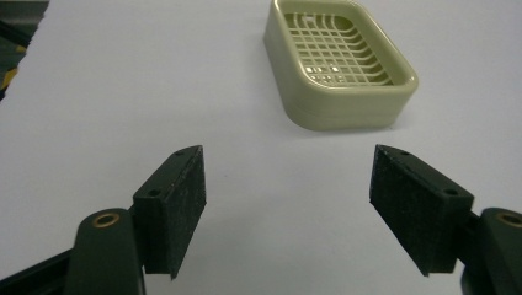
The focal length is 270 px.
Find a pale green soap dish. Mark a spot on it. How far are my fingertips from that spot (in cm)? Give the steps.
Where the fingertips would meet: pixel (283, 165), depth ~ 11.4 cm
Pale green soap dish: pixel (346, 79), depth ~ 19.9 cm
Ahead = object depth - fingertip depth = 19.9 - 11.4 = 8.5 cm
Right of the fingertips ~ 5.4 cm
Down from the fingertips ~ -5.9 cm
Distance = sqrt(ahead**2 + right**2 + down**2) = sqrt(8.5**2 + 5.4**2 + (-5.9)**2) = 11.7 cm
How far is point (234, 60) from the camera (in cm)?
21.5
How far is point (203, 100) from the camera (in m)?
0.184
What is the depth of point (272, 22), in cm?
21.4
